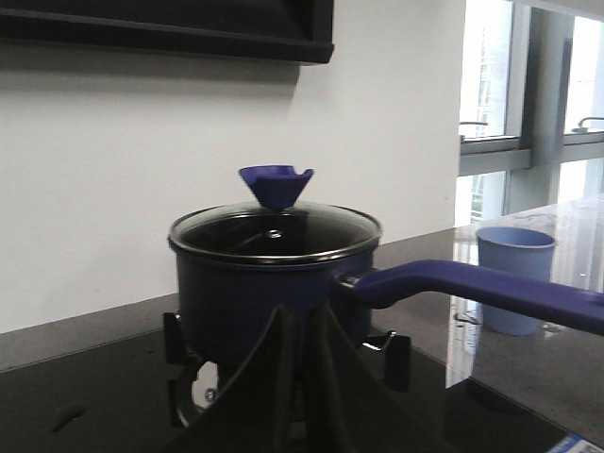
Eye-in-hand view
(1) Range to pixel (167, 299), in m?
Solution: about 0.596 m
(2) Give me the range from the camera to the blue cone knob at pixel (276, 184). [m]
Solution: about 0.353 m
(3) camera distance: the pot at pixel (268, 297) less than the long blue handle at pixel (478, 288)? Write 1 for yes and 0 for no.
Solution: 0
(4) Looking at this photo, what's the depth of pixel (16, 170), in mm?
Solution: about 487 mm
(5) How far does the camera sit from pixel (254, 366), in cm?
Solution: about 7.9 cm
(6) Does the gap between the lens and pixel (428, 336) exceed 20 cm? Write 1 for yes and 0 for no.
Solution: 1
